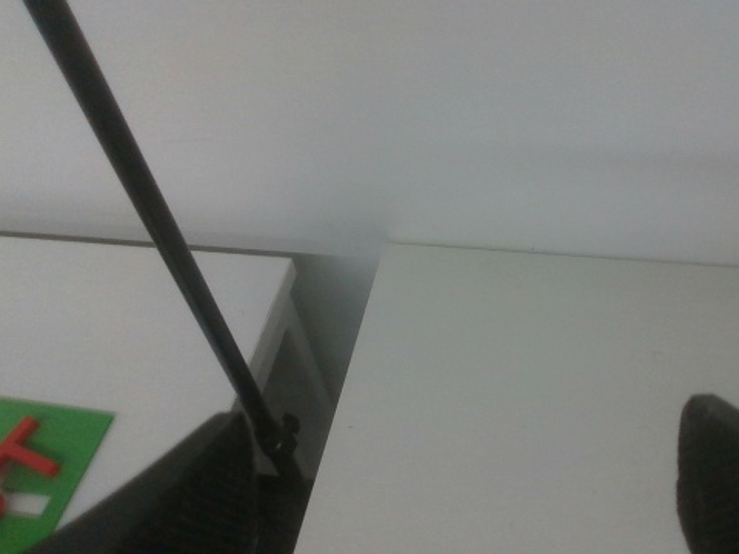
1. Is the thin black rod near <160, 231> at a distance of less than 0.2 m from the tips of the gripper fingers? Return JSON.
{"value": false}
